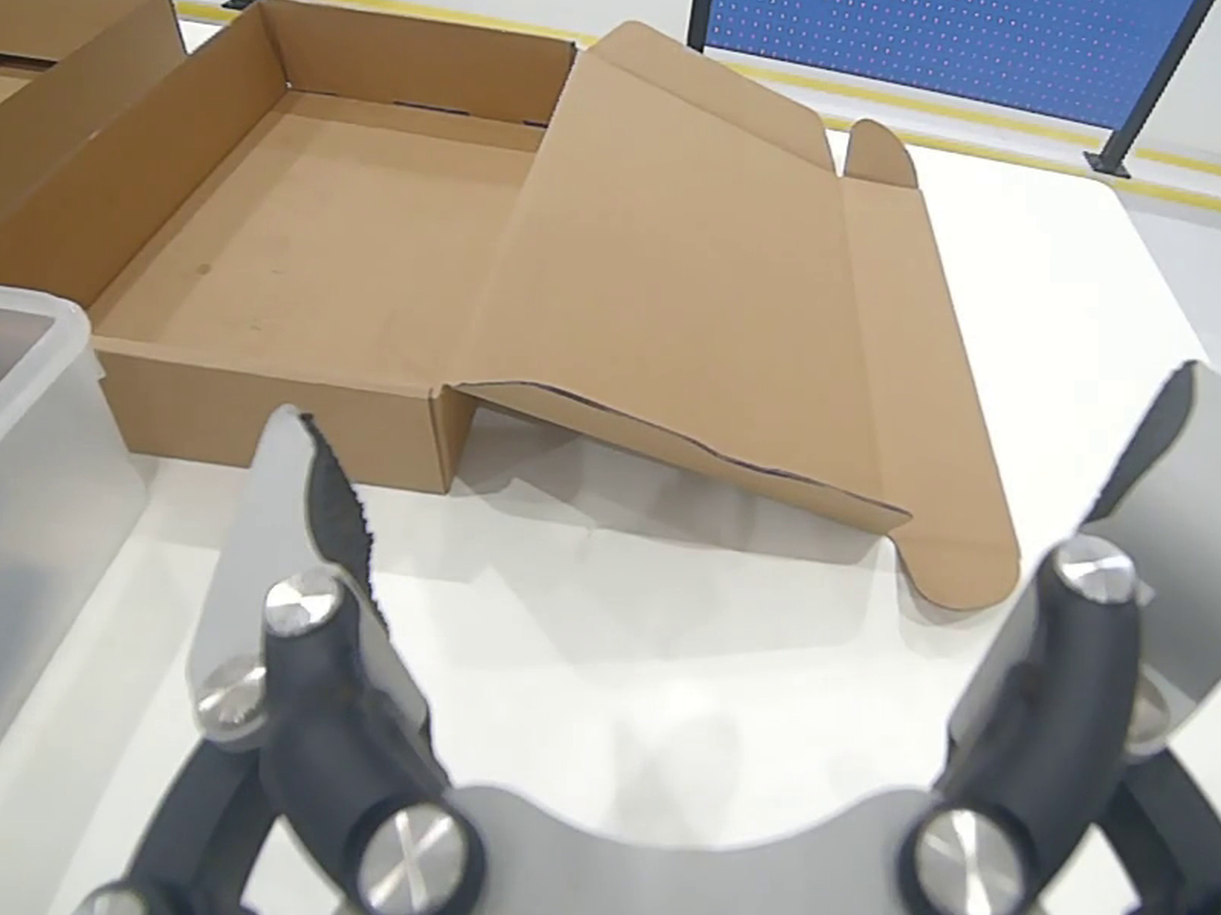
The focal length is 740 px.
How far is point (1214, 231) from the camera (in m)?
2.198
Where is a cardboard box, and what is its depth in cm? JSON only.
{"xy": [344, 217], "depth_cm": 42.7}
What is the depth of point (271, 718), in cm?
7.2
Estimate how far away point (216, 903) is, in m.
0.069
